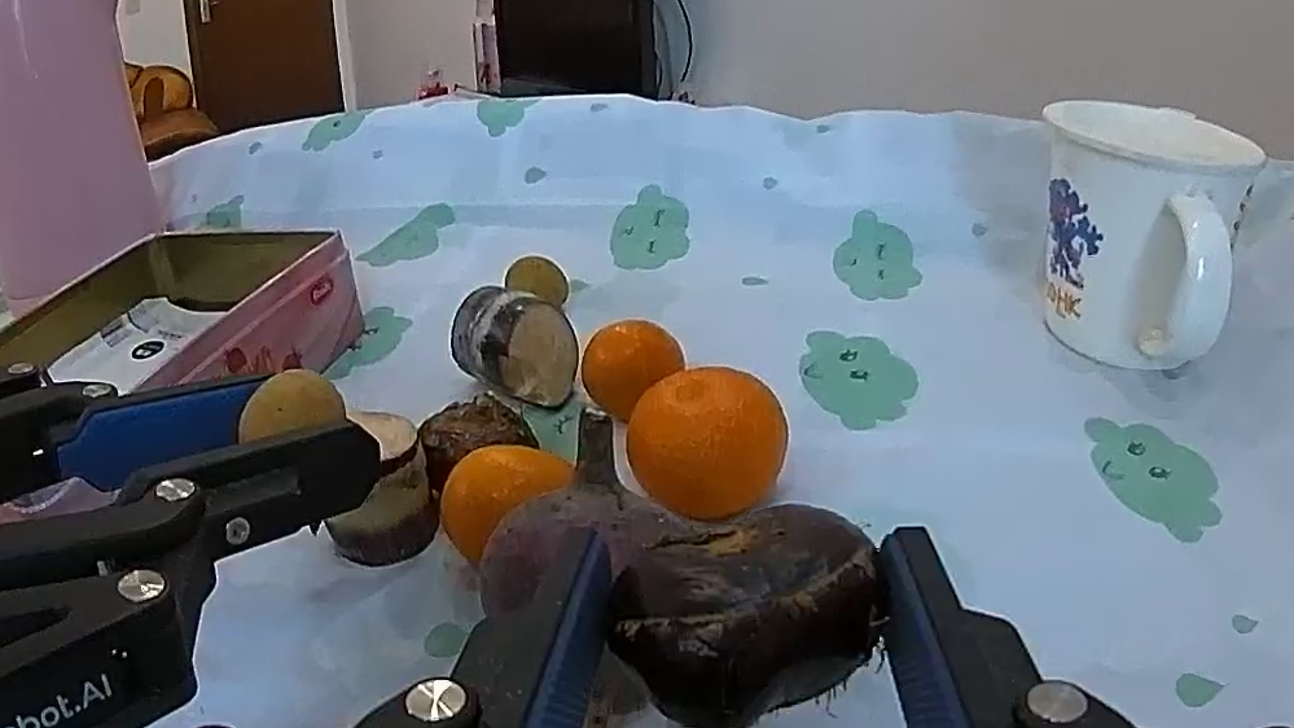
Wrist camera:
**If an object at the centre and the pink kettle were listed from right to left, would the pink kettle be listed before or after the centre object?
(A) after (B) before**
A

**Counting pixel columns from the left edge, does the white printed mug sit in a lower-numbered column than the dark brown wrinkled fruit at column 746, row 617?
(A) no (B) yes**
A

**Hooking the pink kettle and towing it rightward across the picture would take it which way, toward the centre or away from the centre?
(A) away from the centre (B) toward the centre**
B

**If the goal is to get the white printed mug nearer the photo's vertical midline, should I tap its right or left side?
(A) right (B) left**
A

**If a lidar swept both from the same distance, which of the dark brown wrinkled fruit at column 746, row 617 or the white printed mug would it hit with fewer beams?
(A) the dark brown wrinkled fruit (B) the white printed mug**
A

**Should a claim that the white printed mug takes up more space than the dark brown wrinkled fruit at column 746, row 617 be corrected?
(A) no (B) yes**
A

